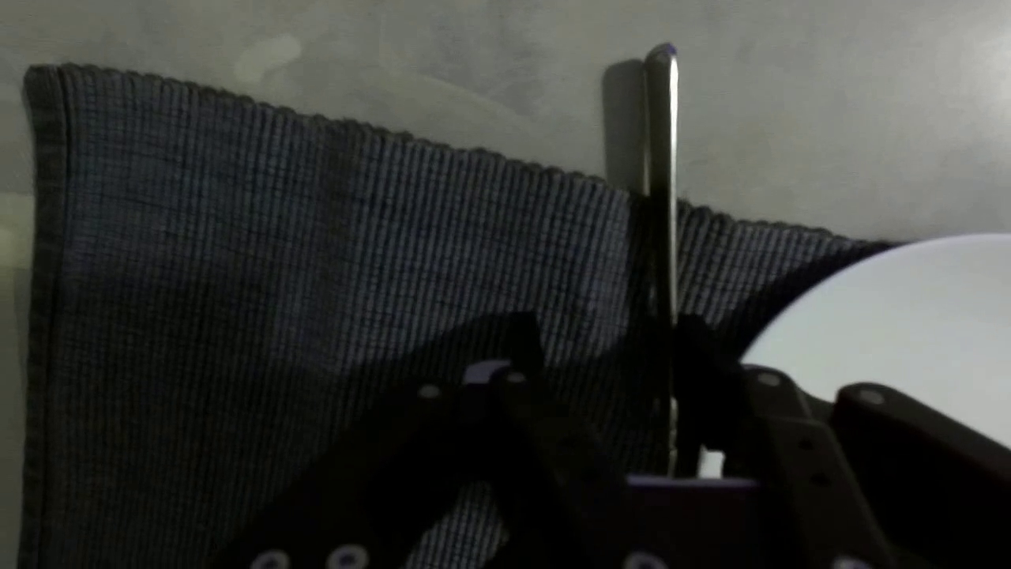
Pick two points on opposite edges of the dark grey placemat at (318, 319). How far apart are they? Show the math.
Actual size ≈ 19.6 cm
Opposite edges: (31, 316), (648, 323)
Apparent size = √((648 − 31)² + (323 − 316)²) = 617 px
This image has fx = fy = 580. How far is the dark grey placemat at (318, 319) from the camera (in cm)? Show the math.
Distance = focal length × actual size / apparent size = 580 × 19.6 / 617 = 18.4 cm
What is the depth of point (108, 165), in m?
0.179
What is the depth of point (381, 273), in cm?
17.2
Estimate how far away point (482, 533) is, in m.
0.188
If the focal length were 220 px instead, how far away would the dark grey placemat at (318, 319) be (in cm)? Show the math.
Distance = focal length × actual size / apparent size = 220 × 19.6 / 617 = 7.0 cm
